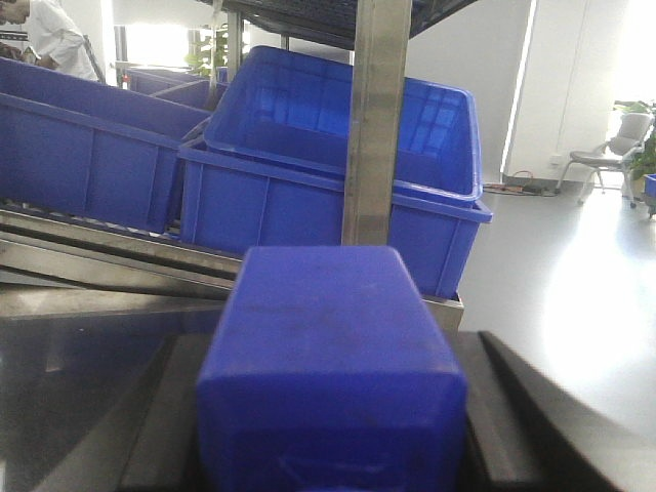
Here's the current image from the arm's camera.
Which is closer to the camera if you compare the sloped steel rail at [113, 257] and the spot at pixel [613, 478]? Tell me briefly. The spot at pixel [613, 478], I think.
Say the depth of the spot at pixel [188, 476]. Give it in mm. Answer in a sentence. Its depth is about 71 mm.
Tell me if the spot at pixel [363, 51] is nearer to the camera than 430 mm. no
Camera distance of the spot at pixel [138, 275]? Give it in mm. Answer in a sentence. I'd say 745 mm.
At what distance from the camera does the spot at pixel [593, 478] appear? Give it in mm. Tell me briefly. 63 mm.
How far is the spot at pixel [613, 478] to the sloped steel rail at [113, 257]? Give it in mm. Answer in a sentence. That's roughly 769 mm.
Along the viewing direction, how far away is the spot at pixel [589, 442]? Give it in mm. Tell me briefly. 69 mm, roughly.
